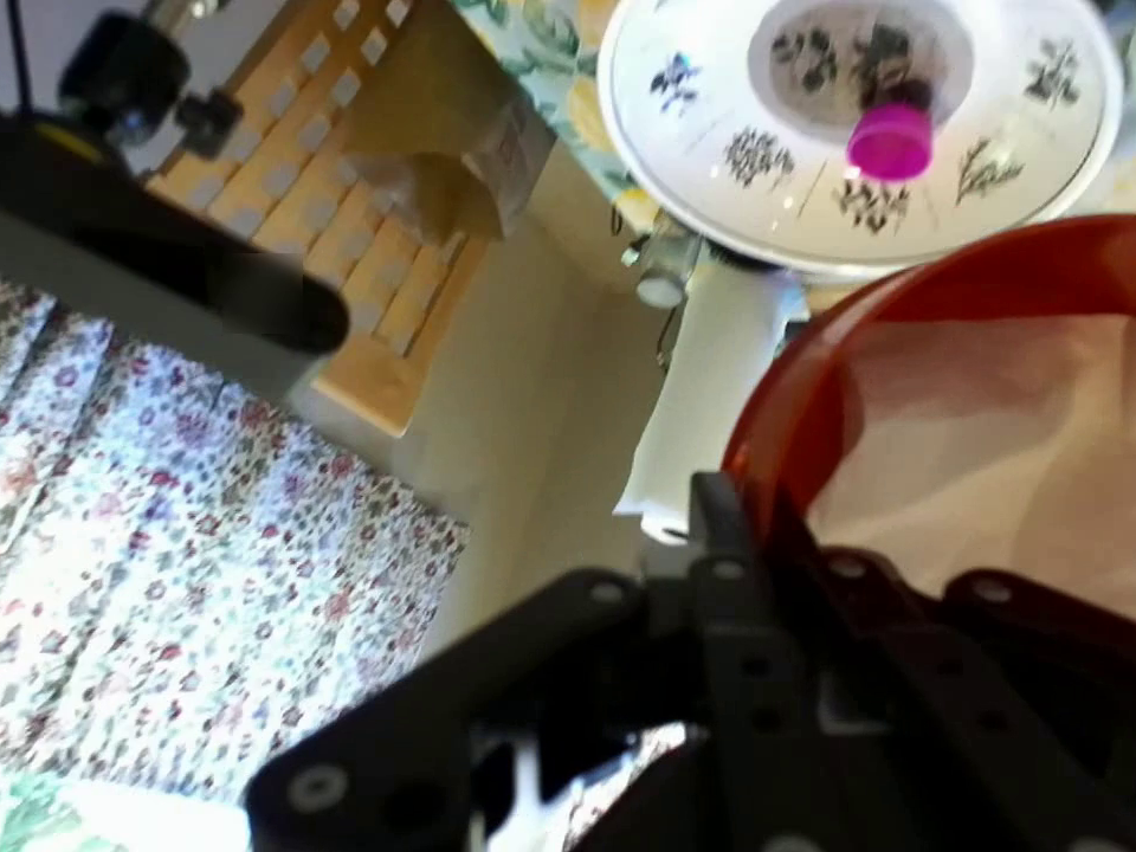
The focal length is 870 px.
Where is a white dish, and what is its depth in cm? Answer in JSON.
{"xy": [653, 154], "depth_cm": 68.9}
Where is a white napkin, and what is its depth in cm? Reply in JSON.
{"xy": [1080, 475], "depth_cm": 19.0}
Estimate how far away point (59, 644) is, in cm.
144.5
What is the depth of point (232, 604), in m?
1.70
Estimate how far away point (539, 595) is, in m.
0.12
